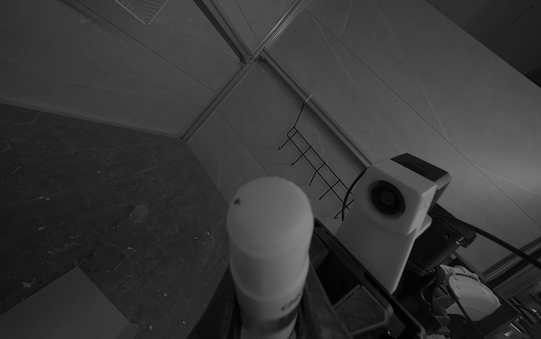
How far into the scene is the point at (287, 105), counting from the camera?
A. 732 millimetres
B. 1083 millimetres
A.
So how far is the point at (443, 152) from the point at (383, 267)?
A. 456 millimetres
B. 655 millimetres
B.
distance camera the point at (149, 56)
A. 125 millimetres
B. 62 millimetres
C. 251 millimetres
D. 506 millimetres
D.
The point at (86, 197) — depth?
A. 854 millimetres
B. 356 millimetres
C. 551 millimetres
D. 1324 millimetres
B.
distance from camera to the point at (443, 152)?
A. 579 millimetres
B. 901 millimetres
A.
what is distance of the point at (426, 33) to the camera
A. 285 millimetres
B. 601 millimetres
B.
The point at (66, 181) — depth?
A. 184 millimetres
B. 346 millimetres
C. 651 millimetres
B.
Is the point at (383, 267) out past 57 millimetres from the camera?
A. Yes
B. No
A.
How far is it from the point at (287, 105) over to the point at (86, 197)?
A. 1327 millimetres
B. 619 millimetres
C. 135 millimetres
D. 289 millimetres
B.
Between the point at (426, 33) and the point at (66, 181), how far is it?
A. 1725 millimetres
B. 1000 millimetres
B.
